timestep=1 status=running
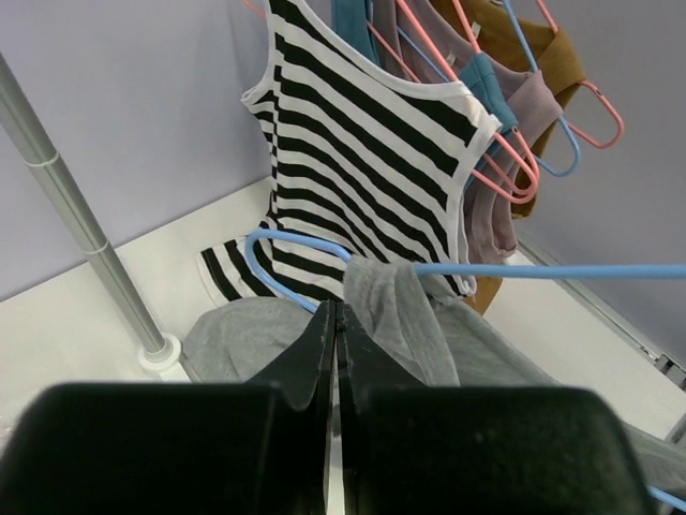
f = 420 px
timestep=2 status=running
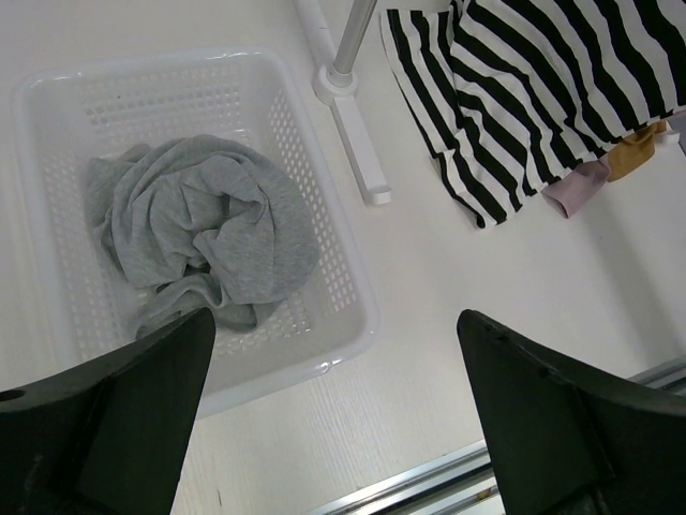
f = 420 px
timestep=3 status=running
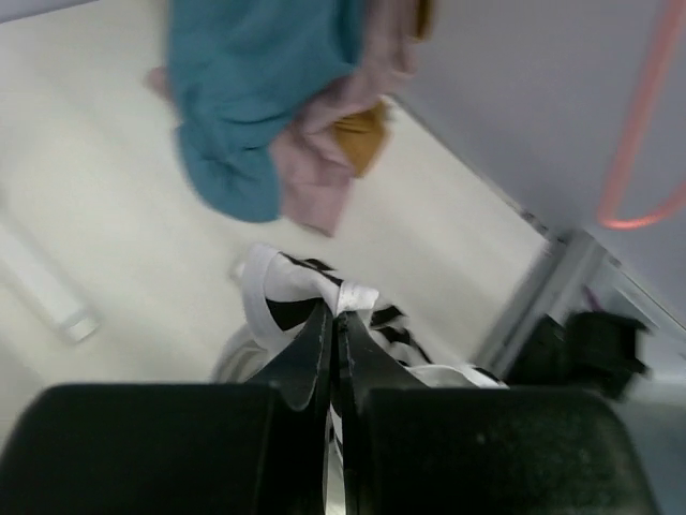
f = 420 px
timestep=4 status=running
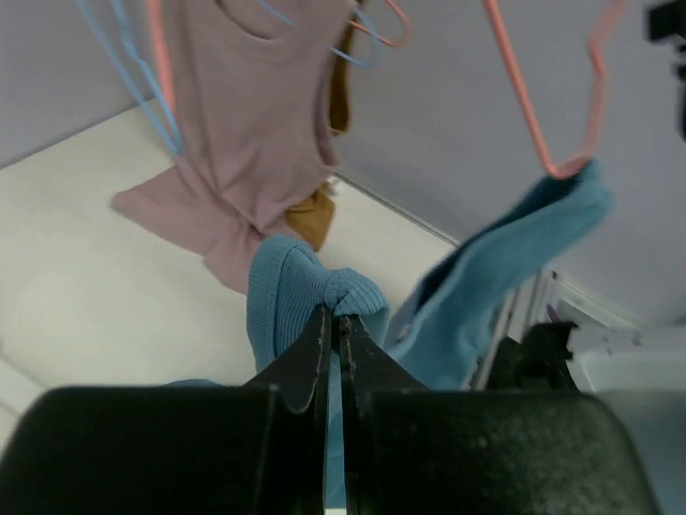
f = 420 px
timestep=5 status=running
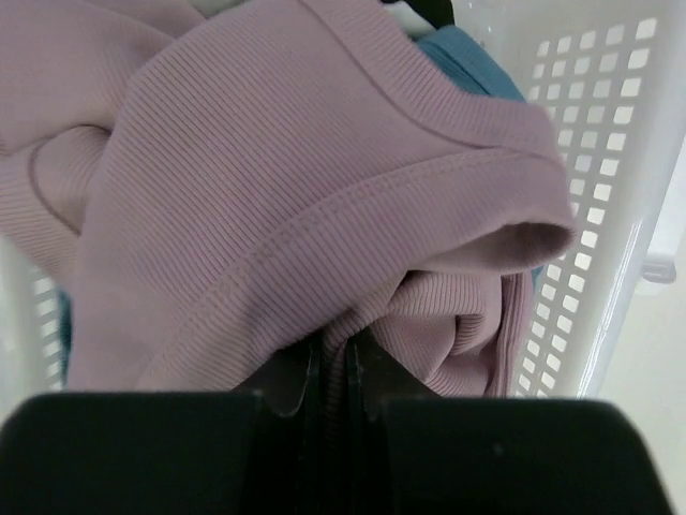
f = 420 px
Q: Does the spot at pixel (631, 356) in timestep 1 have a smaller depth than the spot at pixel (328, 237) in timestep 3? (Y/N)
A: N
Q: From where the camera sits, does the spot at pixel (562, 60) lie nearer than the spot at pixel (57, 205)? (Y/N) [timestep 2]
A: N
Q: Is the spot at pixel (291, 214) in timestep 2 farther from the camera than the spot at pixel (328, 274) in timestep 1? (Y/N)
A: N
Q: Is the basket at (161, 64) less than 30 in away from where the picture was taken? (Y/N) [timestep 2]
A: Y
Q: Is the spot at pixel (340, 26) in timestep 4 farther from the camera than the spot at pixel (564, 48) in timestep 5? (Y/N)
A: Y
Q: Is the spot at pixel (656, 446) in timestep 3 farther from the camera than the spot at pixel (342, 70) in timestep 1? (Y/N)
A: Y
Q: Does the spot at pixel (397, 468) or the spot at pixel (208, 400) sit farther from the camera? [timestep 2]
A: the spot at pixel (397, 468)
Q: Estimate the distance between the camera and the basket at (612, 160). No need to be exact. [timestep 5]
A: 7 in
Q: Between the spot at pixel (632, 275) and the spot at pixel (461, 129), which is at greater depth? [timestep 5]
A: the spot at pixel (632, 275)
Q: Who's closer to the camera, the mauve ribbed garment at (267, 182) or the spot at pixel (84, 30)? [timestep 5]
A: the mauve ribbed garment at (267, 182)
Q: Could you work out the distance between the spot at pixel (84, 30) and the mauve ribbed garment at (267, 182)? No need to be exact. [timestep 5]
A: 3 in
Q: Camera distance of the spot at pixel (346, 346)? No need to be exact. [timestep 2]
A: 15 in
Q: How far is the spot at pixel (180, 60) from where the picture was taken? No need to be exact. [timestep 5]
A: 5 in
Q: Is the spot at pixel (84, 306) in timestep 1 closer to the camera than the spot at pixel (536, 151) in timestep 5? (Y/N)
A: N
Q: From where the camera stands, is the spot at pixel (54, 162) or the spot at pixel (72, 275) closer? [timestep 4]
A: the spot at pixel (72, 275)
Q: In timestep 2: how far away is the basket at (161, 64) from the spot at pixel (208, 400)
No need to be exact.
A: 13 in
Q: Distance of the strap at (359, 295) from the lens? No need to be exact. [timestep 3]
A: 6 in
